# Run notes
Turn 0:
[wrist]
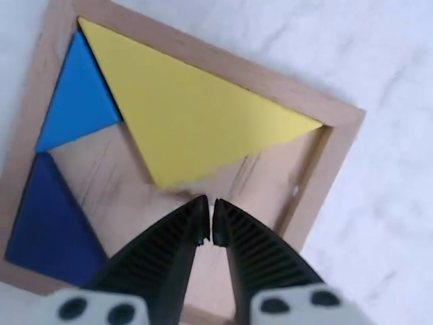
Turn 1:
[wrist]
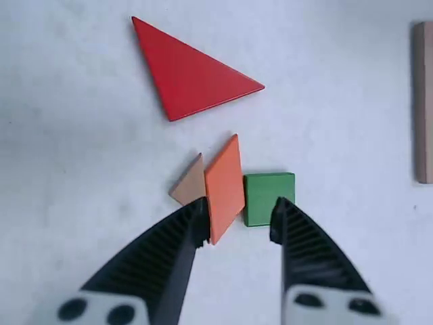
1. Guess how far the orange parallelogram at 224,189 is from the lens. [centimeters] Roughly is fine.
20 centimeters.
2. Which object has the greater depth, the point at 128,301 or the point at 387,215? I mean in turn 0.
The point at 387,215.
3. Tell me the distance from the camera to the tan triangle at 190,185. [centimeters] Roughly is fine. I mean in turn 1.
20 centimeters.
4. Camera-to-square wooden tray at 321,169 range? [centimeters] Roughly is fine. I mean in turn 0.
13 centimeters.
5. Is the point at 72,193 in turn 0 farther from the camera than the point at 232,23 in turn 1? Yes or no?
No.
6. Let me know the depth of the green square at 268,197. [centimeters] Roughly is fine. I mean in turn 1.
20 centimeters.
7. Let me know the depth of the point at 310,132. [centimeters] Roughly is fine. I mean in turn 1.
22 centimeters.
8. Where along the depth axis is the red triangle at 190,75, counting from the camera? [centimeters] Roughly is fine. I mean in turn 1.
20 centimeters.
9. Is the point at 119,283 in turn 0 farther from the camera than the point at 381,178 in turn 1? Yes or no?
No.
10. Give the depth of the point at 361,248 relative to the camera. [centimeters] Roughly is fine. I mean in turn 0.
14 centimeters.
